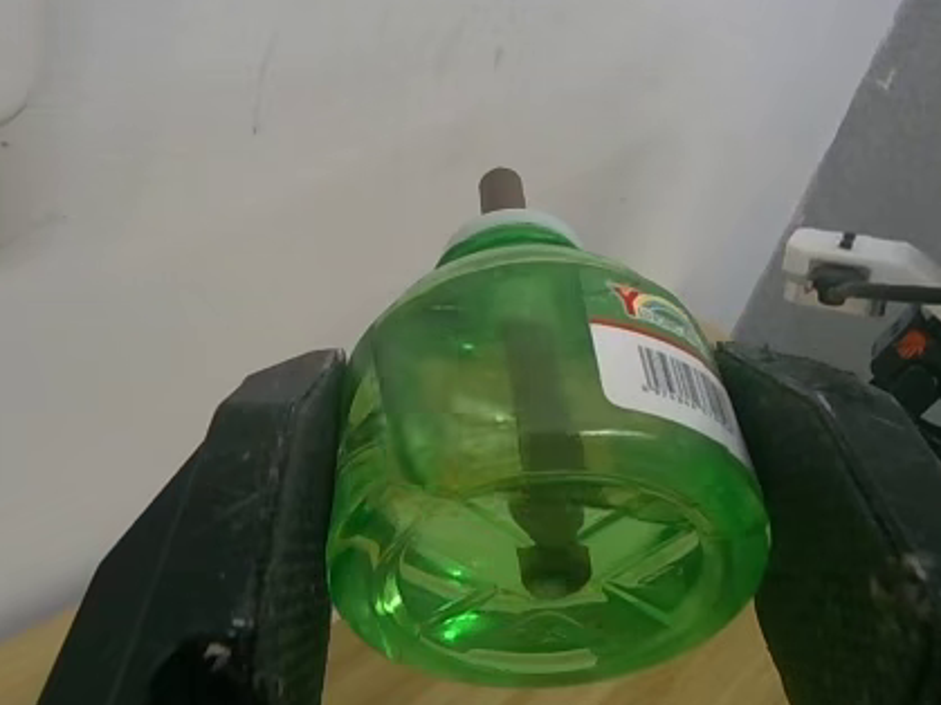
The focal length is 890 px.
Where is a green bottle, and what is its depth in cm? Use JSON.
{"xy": [551, 519], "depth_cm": 7.7}
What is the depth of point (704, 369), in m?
0.085
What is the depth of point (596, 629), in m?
0.088
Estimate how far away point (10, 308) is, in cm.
21.2
